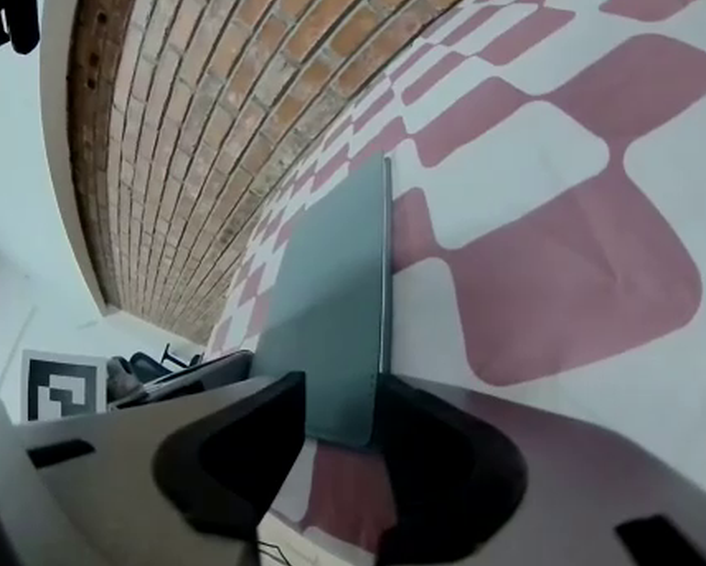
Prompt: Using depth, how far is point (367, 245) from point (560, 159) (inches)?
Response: 4.6 in

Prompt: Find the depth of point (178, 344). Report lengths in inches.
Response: 86.4 in

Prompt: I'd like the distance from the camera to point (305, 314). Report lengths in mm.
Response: 164 mm

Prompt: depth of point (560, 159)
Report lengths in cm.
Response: 8.5 cm

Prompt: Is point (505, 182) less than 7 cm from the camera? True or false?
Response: False

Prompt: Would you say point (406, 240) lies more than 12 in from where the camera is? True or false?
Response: False

